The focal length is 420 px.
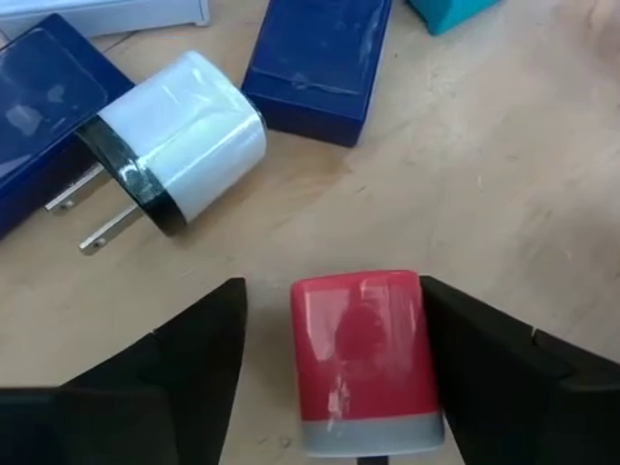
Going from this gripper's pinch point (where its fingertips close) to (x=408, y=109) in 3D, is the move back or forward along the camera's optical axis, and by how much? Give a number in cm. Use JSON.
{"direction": "forward", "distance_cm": 2.1}

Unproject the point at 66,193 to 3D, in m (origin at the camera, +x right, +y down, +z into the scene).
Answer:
(-0.067, -0.011, 0.114)

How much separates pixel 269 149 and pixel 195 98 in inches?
1.34

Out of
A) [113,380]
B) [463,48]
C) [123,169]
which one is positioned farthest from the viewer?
[463,48]

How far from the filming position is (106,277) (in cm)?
11.1

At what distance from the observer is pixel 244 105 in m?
0.095

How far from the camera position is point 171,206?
93 millimetres

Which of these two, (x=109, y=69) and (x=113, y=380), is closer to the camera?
(x=113, y=380)

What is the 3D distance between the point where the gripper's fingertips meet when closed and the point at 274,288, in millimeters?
18

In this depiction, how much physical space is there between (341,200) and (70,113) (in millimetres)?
74

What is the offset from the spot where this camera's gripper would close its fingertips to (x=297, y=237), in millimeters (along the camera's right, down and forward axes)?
(-11, -16, 8)

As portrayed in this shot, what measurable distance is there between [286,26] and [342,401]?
0.316 ft

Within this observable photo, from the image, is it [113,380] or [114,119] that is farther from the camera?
[114,119]

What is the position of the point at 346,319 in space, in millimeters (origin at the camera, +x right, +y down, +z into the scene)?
(7, 18, 86)

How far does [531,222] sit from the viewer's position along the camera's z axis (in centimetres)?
12.4

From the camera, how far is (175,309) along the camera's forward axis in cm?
11.0

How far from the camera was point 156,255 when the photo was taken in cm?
11.3

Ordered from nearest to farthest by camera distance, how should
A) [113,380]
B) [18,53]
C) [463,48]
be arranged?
[113,380] → [18,53] → [463,48]

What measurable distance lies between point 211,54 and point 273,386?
10.0 cm

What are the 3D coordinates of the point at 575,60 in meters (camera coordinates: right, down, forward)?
(0.088, -0.057, 0.140)

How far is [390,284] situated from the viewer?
8.7cm

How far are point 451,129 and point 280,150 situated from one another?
53 millimetres

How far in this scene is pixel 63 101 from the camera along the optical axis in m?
0.104

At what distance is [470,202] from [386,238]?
2.8 centimetres

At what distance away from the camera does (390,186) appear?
0.123m

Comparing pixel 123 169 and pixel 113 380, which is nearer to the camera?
pixel 113 380

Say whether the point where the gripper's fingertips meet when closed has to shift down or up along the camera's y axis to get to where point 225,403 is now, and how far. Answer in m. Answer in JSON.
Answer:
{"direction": "down", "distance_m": 0.017}
